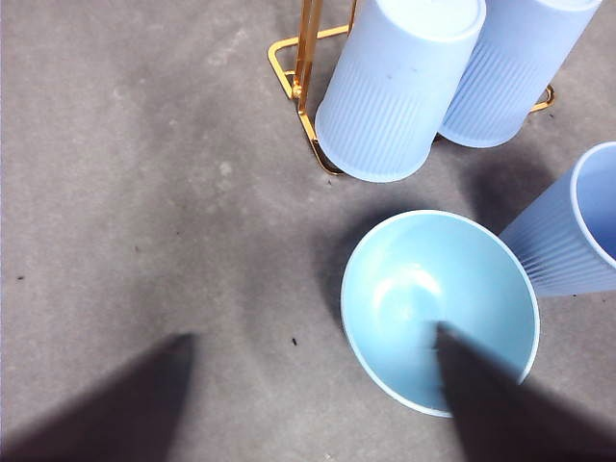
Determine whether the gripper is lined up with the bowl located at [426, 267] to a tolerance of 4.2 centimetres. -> No
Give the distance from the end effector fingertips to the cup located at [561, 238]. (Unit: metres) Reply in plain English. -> Measured from the fingertips, the cup located at [561, 238] is 0.203 metres away.
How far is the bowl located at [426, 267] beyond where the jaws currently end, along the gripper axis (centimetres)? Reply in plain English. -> The axial distance from the jaws to the bowl located at [426, 267] is 18.4 centimetres.
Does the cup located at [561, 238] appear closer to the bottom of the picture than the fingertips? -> No.
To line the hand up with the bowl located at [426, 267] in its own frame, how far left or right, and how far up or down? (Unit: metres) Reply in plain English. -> The in-plane displacement from the gripper axis to the bowl located at [426, 267] amounts to 0.080 metres to the right and 0.064 metres down.
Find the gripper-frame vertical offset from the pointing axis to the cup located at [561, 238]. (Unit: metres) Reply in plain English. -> The gripper's vertical error to the cup located at [561, 238], expressed in its own frame, is 0.025 metres down.
